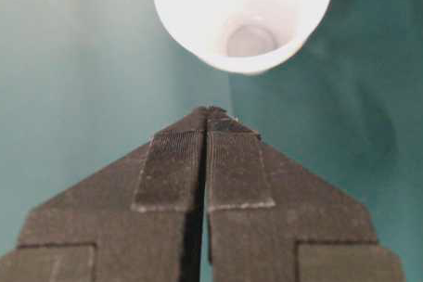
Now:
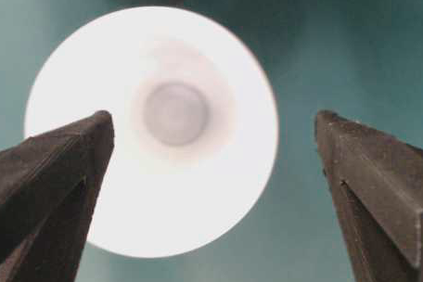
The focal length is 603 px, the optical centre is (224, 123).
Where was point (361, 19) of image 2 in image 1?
out of view
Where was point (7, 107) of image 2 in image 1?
[128, 22]
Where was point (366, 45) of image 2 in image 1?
out of view
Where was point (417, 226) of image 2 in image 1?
on the gripper
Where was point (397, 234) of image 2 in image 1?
on the gripper
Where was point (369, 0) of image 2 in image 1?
out of view
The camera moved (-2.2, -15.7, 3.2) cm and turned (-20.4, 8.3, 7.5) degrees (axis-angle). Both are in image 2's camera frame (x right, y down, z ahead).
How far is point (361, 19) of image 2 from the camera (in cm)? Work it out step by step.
Same point in image 1: out of view, so can't triangulate
Depth ≈ 25.9 cm
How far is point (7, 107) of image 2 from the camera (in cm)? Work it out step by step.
Same point in image 1: (128, 22)
Lens distortion: small
Corrected for the turn = (128, 22) rotated by (20.4, -8.3, -7.5) degrees = (-16, -210)
Parallax in y = -210 − 107 = -317 px
Pixels from centre = -210 − 123 = -333 px
Depth = (focal length × move down − pixels from centre × move ahead) / parallax = (603 × (-15.7) − (-333) × 3.2) / (-317) = (-9467.1 − (-1065.6)) / (-317) = -8401.5 / (-317) = 26.5 cm
